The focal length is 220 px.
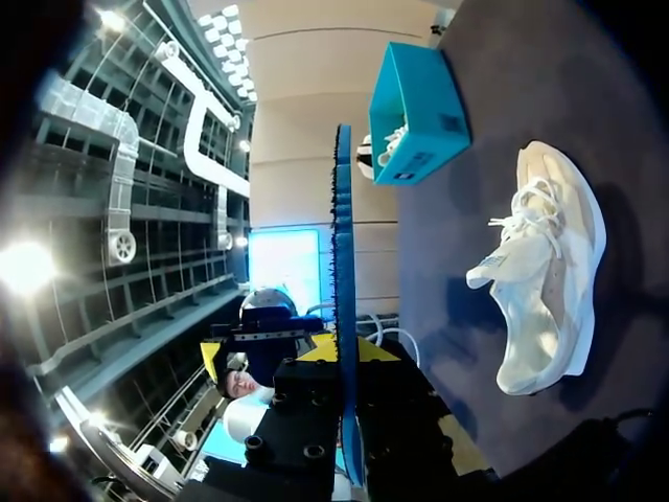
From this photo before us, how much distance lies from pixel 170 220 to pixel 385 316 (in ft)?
18.56

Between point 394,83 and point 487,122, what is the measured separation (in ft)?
1.21

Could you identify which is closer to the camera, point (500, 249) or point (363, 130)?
point (500, 249)

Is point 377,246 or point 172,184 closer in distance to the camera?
point 377,246

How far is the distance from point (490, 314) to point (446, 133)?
354mm

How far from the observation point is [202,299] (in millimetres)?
5885

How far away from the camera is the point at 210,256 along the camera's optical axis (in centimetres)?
625.9

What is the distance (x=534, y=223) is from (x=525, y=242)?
2.6 cm

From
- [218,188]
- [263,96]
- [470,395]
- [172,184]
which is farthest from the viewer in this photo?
[218,188]

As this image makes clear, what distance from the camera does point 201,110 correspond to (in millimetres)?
3661

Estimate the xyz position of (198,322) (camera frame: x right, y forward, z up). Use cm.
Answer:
(-450.1, 521.5, -194.3)

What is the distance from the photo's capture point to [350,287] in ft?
0.27

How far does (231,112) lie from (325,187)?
19.300ft

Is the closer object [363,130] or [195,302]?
[363,130]

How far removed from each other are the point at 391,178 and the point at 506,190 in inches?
15.40

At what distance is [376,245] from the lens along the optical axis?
208.7 centimetres

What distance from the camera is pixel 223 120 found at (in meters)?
4.71

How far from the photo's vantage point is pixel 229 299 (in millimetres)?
6385

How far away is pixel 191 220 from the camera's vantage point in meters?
5.04

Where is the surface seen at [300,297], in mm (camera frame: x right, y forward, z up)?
(-426, 1868, -351)

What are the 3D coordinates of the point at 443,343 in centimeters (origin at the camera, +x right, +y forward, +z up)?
(25.6, 52.8, -23.4)

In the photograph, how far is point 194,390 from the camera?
479.6cm

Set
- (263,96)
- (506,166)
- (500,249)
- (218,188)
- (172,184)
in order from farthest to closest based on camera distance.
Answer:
(218,188) > (172,184) > (263,96) > (506,166) > (500,249)
